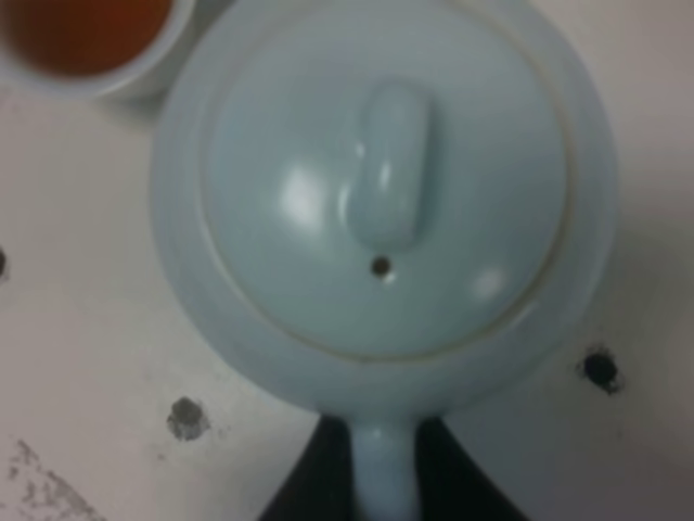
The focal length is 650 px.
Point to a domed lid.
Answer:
(386,173)

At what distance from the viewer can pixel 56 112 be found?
195mm

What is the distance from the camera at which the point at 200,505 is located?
17.9cm

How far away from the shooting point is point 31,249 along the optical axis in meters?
0.191

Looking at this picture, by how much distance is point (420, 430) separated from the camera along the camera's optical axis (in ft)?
0.374

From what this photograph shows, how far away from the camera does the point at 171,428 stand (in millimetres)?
182

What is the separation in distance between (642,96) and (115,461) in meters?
0.176

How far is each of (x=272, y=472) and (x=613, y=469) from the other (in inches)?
4.53

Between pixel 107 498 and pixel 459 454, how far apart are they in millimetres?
124

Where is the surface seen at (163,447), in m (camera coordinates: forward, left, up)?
(0.181, 0.050, -0.050)

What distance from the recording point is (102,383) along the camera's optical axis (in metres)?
0.184

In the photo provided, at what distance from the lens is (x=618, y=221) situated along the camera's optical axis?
0.581ft

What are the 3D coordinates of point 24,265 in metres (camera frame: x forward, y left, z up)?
(0.190, 0.093, 0.000)

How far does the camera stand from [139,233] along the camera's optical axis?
0.188 m

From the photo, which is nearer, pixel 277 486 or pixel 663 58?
pixel 277 486

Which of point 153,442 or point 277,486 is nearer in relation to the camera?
point 277,486

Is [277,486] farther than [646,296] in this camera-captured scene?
No

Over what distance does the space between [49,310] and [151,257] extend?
0.033 meters
